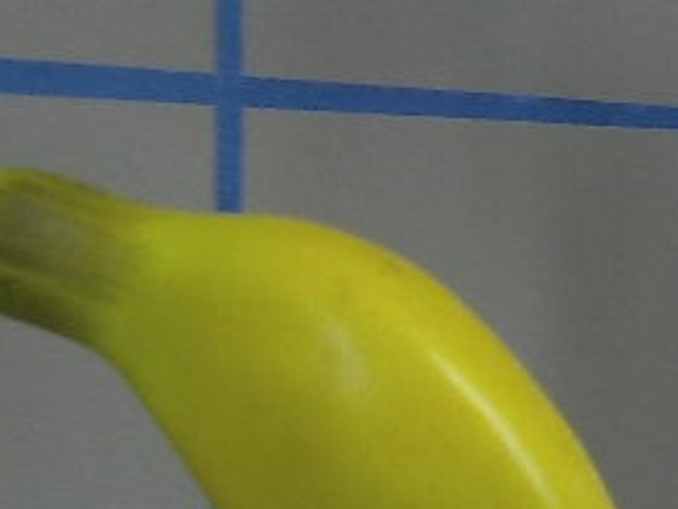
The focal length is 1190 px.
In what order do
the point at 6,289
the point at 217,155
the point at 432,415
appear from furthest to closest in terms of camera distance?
the point at 217,155 → the point at 6,289 → the point at 432,415

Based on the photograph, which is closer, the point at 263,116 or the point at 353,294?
the point at 353,294

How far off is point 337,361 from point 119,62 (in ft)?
0.816

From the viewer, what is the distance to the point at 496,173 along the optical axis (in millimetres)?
445

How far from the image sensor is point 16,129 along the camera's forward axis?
0.344 meters

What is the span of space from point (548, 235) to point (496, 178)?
0.115 ft

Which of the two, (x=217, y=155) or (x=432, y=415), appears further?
(x=217, y=155)

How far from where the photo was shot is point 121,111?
36.1 centimetres

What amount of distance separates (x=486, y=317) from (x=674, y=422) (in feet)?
0.386

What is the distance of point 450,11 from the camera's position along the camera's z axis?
428 mm

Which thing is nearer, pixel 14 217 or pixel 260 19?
pixel 14 217

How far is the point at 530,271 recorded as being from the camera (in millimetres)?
458

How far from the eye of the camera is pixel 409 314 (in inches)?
5.28

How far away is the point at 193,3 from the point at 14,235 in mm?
235

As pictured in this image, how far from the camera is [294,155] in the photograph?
395 mm

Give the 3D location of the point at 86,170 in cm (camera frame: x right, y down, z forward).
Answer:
(-7.4, -2.5, 35.6)

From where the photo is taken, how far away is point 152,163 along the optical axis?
1.206 ft

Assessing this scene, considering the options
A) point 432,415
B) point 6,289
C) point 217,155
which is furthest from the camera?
point 217,155

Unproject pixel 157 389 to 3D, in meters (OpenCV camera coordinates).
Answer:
(-0.020, 0.015, 0.140)

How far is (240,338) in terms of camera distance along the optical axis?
13.3 centimetres

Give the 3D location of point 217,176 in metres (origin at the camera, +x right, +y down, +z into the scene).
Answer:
(-0.038, -0.025, 0.380)

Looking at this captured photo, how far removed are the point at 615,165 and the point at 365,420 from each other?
373mm
